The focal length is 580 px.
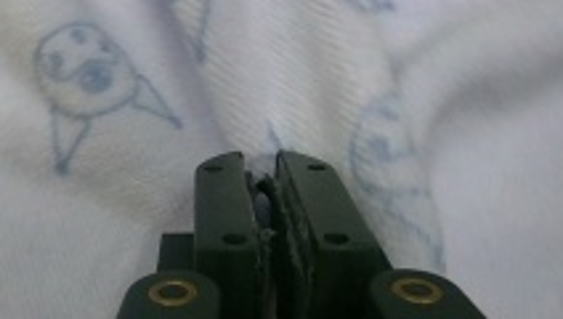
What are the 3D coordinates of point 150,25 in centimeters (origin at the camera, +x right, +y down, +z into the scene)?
(-2.6, -2.6, 11.2)

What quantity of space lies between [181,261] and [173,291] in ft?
0.049

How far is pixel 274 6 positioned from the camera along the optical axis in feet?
0.377

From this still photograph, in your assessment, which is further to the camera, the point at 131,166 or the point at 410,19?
the point at 410,19

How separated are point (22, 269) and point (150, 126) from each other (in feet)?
0.110

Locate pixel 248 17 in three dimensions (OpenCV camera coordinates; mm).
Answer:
(-7, -27, 113)

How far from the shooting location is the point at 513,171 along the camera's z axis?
11.5cm

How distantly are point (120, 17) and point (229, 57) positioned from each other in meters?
0.022

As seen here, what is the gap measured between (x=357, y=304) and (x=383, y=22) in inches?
2.49

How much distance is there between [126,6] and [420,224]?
0.069 m

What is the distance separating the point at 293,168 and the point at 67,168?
3.9cm

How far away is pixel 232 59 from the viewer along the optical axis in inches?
4.31

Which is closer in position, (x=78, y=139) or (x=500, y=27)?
(x=78, y=139)

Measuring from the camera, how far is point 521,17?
0.127 meters

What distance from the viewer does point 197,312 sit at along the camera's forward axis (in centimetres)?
6.8

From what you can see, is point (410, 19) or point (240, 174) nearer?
point (240, 174)

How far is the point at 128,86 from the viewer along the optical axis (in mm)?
105

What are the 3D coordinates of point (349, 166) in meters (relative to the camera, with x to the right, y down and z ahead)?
(0.012, 0.001, 0.107)

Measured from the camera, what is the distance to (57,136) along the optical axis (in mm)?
100

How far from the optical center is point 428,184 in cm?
11.0

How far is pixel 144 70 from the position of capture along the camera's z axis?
0.107m
